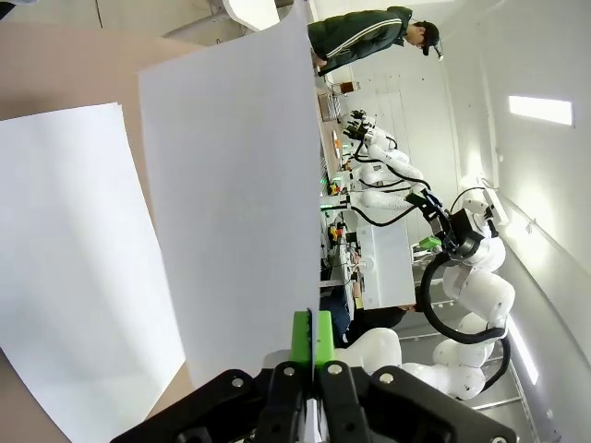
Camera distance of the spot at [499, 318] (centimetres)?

Approximately 59.4 centimetres.

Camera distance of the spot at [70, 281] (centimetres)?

Approximately 22.6 centimetres.

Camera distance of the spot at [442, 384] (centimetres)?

Approximately 86.6 centimetres.

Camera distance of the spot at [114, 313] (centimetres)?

Approximately 27.1 centimetres.

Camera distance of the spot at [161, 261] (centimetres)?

Approximately 35.4 centimetres.

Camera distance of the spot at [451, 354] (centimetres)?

Approximately 90.9 centimetres.

